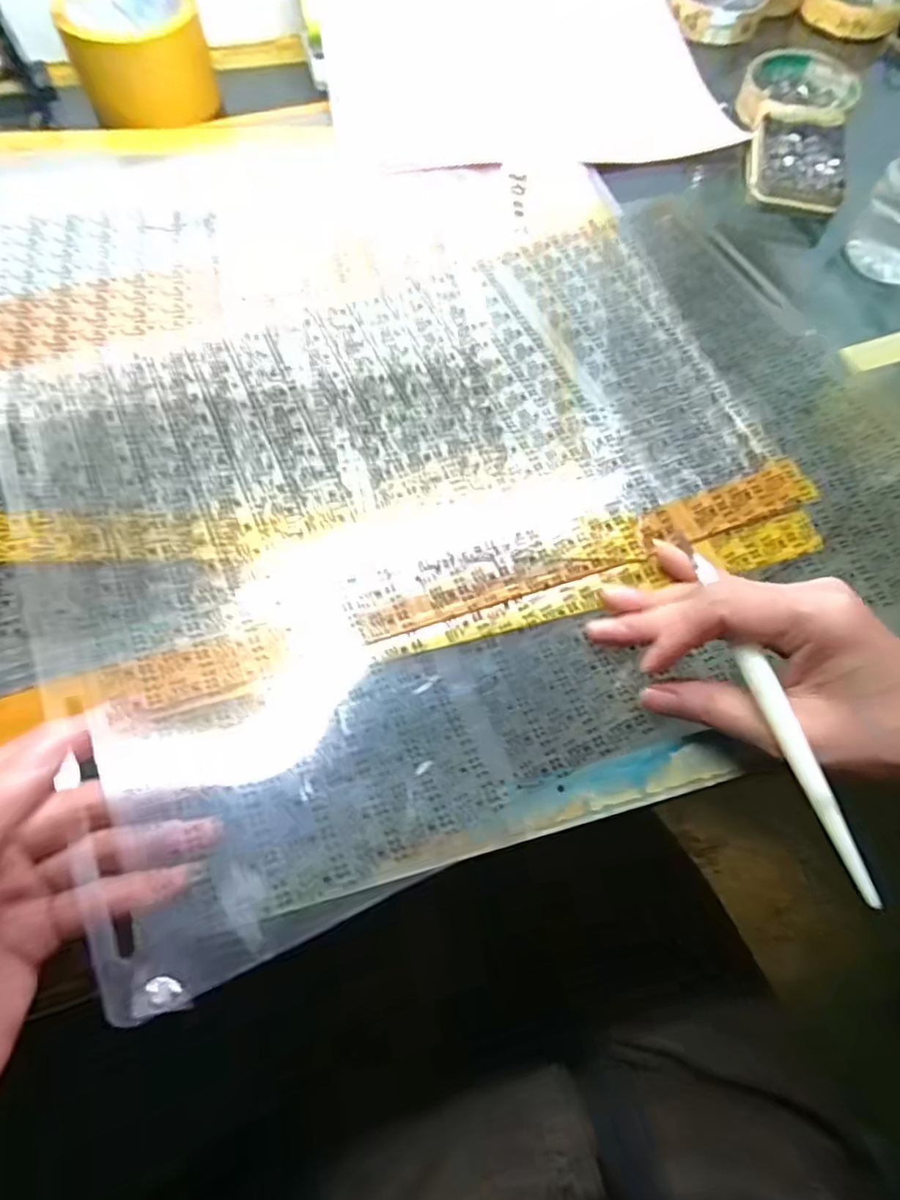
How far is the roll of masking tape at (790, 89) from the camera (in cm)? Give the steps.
Endpoints: (735, 97), (861, 88)
Actual size ≈ 9.6 cm
Size in the image = sqrt((861 - 735)^2 + (97 - 88)^2) = 126 px
Focal length ≈ 580 px
Depth = focal length * actual size / size in the image = 580 * 9.6 / 126 = 44.2 cm
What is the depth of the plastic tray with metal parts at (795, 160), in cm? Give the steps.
Endpoints: (745, 169), (846, 168)
Actual size ≈ 7.2 cm
Size in the image = sqrt((846 - 745)^2 + (169 - 168)^2) = 101 px
Depth = focal length * actual size / size in the image = 580 * 7.2 / 101 = 41.3 cm
